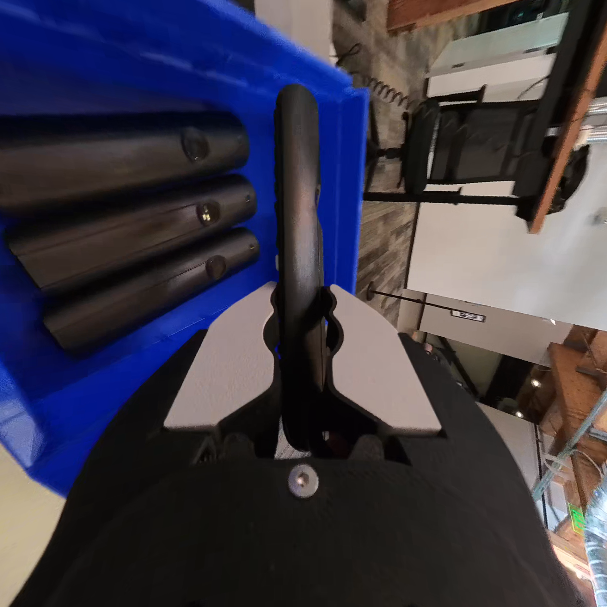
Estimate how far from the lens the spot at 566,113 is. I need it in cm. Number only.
96.8
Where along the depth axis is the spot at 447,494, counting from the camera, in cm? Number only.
4.8
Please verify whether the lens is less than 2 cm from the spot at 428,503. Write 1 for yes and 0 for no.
0
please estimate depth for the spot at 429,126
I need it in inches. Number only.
58.7
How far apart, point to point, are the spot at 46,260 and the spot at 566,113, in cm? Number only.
157.2
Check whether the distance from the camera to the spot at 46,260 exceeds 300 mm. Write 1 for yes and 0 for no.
0
